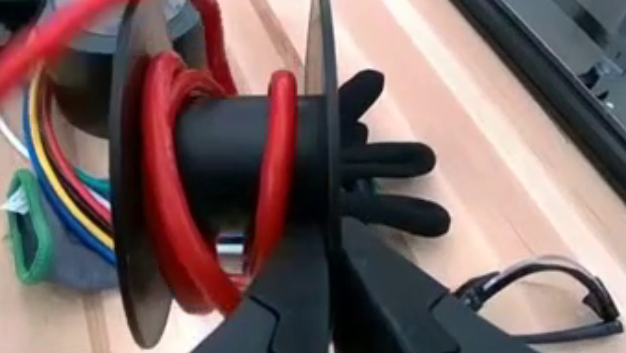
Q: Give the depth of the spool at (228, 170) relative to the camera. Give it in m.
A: 0.11
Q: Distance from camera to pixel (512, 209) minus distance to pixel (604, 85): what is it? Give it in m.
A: -1.15
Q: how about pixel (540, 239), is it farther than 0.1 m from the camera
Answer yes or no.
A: yes
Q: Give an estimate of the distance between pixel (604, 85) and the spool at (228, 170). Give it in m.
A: 1.59
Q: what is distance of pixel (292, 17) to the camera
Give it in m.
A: 0.45
